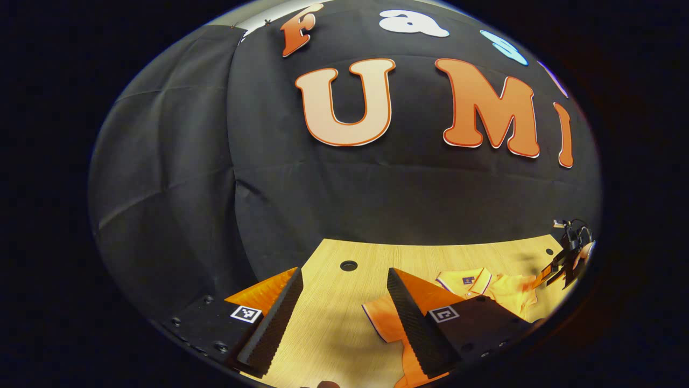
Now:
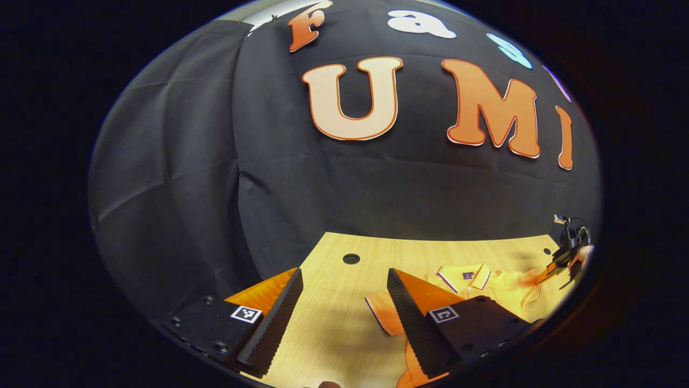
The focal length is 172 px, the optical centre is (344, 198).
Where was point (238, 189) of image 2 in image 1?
[235, 198]
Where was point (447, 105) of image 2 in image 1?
[442, 106]
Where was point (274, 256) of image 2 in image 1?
[273, 263]
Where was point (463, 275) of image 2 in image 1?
[463, 280]
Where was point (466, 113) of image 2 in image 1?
[462, 114]
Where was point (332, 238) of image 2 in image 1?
[330, 245]
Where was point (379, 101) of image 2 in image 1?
[372, 104]
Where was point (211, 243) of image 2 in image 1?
[210, 250]
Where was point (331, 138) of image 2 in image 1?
[325, 145]
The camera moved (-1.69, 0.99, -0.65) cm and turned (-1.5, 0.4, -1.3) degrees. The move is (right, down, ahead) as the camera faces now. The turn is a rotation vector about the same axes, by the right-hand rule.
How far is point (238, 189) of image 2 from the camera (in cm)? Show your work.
In image 1: (235, 198)
Lens distortion: too large to triangulate
Estimated depth ~ 58.0 cm
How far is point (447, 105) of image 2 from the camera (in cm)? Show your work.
In image 1: (442, 106)
Lens distortion: too large to triangulate
Estimated depth ~ 34.3 cm
